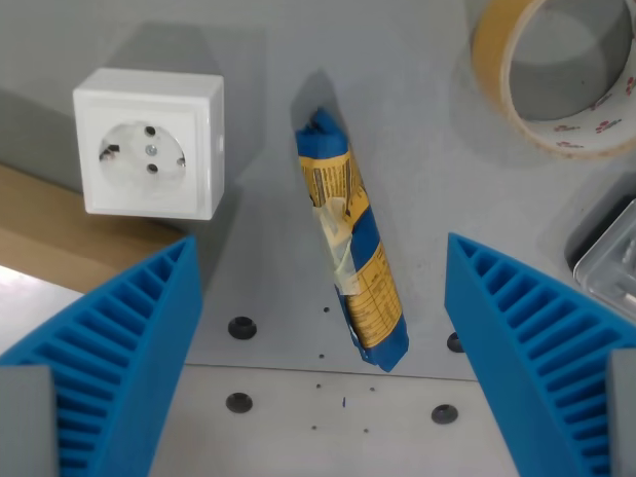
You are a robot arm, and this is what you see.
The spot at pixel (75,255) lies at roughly thirty centimetres from the camera.
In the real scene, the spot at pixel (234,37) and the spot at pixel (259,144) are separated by six centimetres, point to point.
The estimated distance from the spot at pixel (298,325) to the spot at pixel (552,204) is seventeen centimetres.
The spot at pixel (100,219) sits thirty-three centimetres from the camera.
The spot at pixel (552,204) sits thirty-five centimetres from the camera.
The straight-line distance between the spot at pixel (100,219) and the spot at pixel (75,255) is four centimetres.
